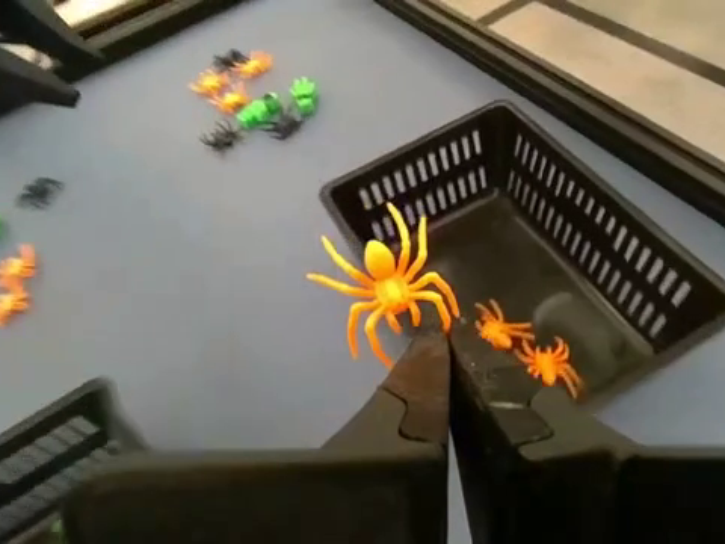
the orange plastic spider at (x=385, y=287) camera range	5 inches.
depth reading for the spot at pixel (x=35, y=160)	16 inches.
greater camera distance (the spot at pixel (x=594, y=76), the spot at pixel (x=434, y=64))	The spot at pixel (x=594, y=76).
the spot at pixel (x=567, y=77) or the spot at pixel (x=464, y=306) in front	The spot at pixel (x=464, y=306).
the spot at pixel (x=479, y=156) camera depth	10 inches.
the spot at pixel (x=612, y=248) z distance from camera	8 inches.
